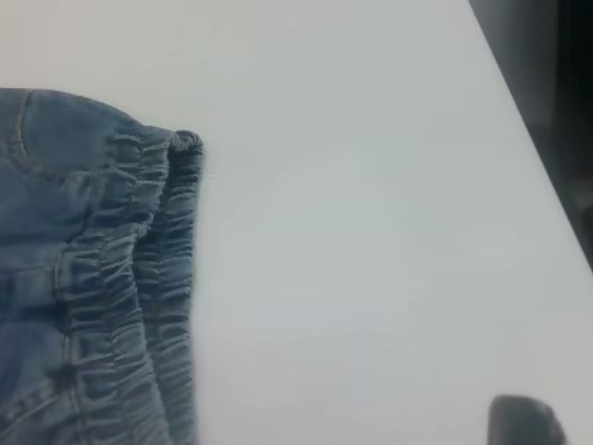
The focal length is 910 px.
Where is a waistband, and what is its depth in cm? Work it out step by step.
Location: (124, 274)
Edges: (68, 317), (187, 320)
Size in pixels = √((187 - 68)² + (320 - 317)²) = 119 px
Real size ≈ 6.2 cm
Depth = focal length · real size / size in pixels = 910 · 6.2 / 119 = 47.4 cm
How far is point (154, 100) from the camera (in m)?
0.562
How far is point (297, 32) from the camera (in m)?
0.587
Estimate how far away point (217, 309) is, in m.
0.470
